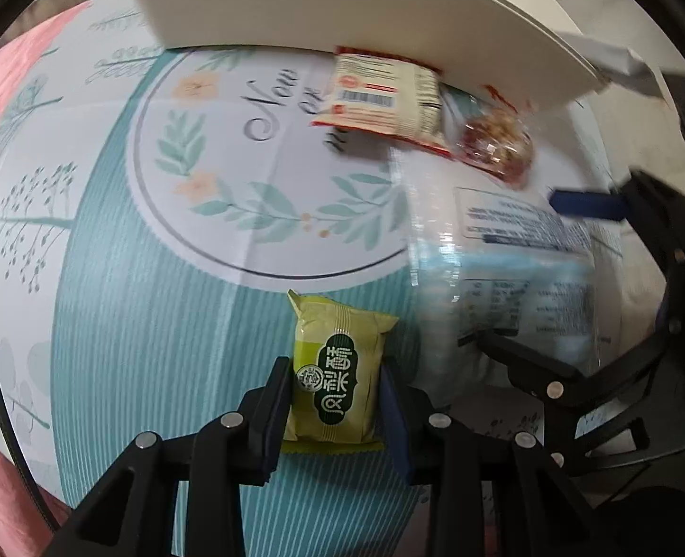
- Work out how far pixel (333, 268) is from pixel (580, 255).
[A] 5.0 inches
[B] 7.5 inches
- A
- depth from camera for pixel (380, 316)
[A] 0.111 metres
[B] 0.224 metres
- A
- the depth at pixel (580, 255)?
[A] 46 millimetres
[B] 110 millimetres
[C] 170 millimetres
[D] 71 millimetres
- B
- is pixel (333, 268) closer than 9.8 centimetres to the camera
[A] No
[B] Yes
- A
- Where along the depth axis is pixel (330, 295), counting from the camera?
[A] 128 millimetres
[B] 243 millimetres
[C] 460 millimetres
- A
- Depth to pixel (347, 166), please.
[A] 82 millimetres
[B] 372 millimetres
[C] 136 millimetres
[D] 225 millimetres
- C
